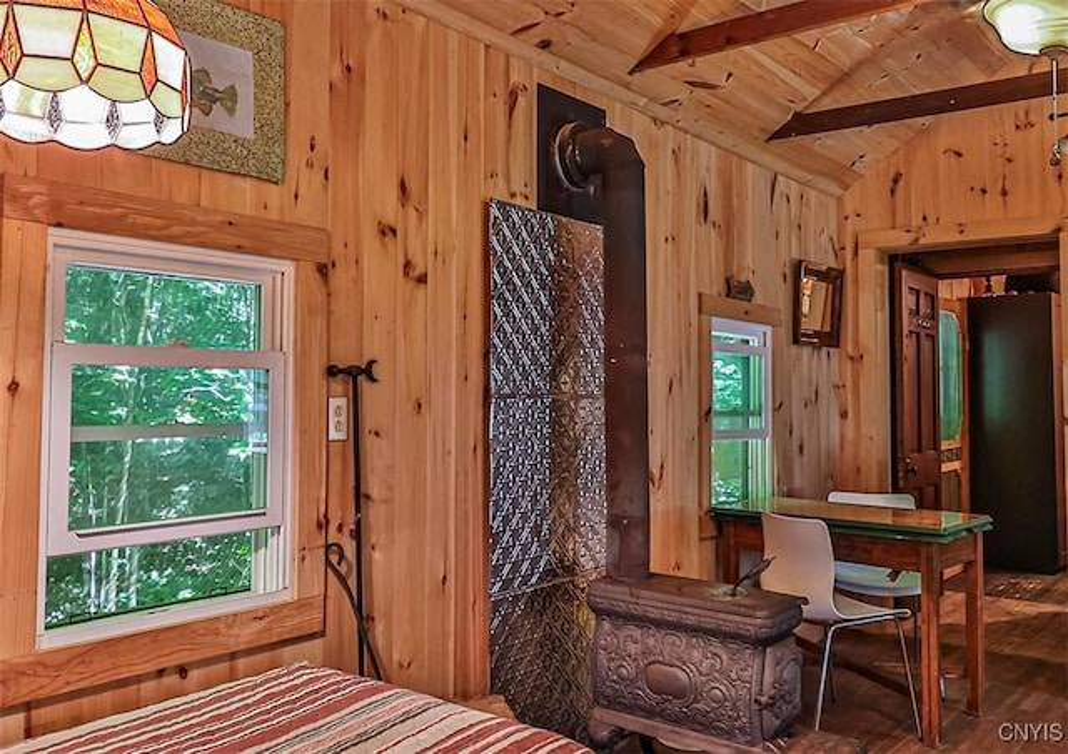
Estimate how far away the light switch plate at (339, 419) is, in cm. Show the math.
Opposite edges: (338, 396), (338, 441)
True span ≈ 12.7 cm
Apparent span = 441 - 396 = 45 px
Focal length ≈ 870 px
Distance from the camera = focal length · true span / apparent span = 870 · 12.7 / 45 = 245.5 cm
